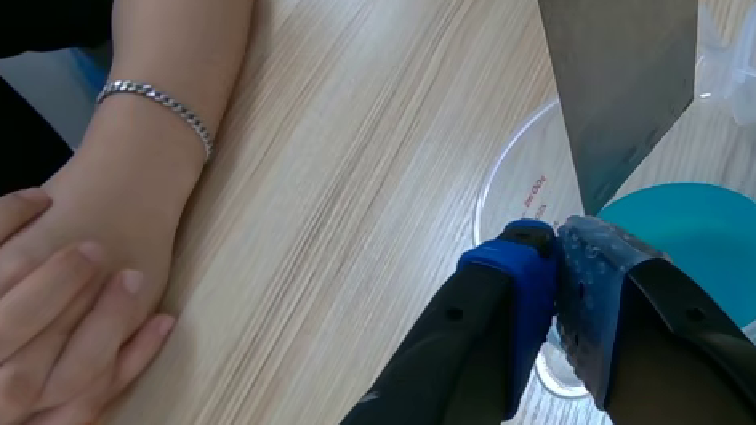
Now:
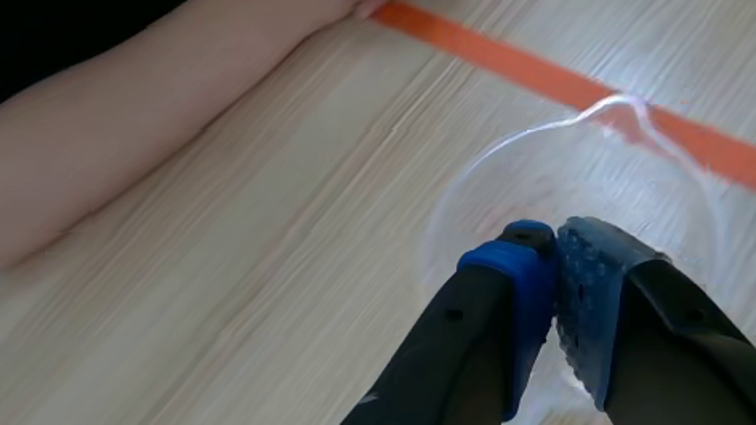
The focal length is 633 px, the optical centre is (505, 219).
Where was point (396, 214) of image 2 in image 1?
out of view
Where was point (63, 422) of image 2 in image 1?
out of view
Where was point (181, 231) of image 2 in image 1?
out of view
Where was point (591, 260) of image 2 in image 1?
on the gripper
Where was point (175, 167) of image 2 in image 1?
out of view
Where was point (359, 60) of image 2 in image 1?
out of view
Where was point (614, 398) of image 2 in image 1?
on the gripper
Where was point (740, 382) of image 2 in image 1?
on the gripper
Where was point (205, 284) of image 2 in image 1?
out of view
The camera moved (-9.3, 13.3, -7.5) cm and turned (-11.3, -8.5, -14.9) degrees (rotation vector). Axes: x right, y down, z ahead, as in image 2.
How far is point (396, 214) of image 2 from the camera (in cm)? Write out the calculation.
Match in image 1: out of view, so can't triangulate
Estimated depth ≈ 32.9 cm
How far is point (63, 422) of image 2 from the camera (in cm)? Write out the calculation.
Match in image 1: out of view, so can't triangulate
Estimated depth ≈ 34.3 cm
